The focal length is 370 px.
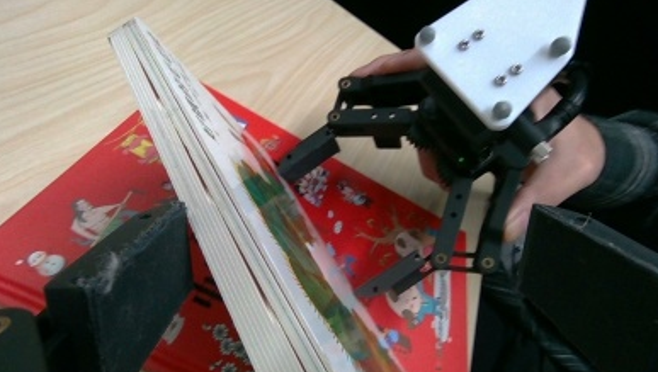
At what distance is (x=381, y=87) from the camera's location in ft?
0.727

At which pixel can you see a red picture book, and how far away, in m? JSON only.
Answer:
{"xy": [90, 211], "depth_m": 0.173}

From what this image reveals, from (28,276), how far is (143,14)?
232mm

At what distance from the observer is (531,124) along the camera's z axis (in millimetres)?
180

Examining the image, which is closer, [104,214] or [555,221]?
[555,221]

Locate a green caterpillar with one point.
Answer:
(243, 219)

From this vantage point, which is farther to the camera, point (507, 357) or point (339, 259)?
point (507, 357)

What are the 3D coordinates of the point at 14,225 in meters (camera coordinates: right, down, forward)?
(-0.135, 0.017, 0.155)

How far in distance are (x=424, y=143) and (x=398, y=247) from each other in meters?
0.076

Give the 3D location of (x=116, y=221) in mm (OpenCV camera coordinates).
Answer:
(-103, 17, 176)

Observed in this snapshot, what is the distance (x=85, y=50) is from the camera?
246 mm

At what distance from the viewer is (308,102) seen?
1.062 feet

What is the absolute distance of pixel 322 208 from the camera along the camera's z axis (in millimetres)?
241

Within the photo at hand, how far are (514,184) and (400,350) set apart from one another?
0.354 feet

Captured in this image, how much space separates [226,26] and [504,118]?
10.85 inches

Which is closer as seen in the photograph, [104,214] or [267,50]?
[104,214]

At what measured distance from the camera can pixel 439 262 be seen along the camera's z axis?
18.6 cm

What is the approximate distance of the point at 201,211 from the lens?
0.105 metres

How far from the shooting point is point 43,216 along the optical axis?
0.162 meters
